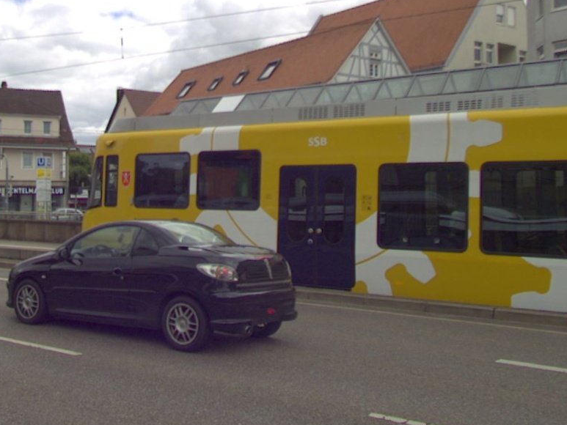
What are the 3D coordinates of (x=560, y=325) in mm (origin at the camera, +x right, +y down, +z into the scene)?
(3774, 1522, 11352)

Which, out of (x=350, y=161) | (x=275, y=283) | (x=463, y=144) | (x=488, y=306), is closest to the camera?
(x=275, y=283)

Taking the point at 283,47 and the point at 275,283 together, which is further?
the point at 283,47

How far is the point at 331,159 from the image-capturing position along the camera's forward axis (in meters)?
13.9

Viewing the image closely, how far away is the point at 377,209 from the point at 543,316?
3.17 m

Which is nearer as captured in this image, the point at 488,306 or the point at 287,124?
the point at 488,306

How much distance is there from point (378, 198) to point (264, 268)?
6708mm

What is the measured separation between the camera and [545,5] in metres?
36.9

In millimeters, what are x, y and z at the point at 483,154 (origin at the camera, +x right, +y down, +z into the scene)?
(3153, -939, 12731)

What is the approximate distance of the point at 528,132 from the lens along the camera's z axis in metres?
12.4

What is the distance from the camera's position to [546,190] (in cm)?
1229

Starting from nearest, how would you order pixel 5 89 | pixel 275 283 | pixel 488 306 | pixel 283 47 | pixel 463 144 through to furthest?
pixel 275 283 < pixel 488 306 < pixel 463 144 < pixel 283 47 < pixel 5 89

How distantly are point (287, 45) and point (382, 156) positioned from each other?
3404 centimetres

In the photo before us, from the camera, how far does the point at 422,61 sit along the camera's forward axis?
162ft

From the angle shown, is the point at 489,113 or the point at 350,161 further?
the point at 350,161

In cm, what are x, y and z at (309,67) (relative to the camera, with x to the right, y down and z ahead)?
(132, -792, 4167)

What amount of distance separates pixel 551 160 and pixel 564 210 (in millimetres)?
771

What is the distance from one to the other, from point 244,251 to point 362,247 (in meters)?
6.41

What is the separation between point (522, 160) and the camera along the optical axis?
12462 millimetres

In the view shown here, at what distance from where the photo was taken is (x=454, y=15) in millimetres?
50964

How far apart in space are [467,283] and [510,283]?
639 millimetres

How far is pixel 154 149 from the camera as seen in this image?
15.8 meters

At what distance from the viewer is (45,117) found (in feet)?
206
